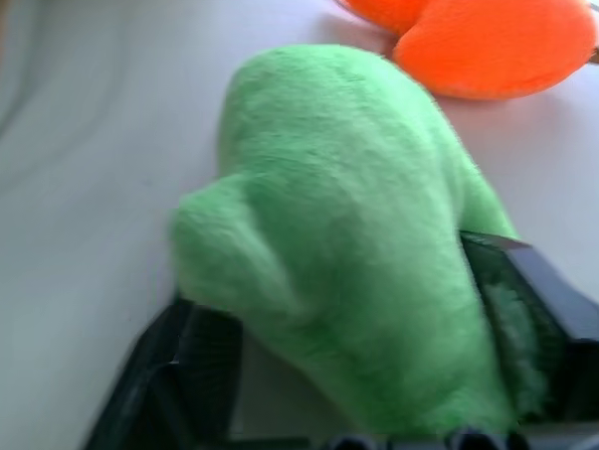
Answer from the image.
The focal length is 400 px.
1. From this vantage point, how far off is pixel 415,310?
6.5 cm
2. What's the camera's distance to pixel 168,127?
12.6 cm
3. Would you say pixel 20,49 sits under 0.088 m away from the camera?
No
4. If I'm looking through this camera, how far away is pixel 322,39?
15.9 cm
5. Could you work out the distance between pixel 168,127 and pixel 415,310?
9.7 cm
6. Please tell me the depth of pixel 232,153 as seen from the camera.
7.2 cm
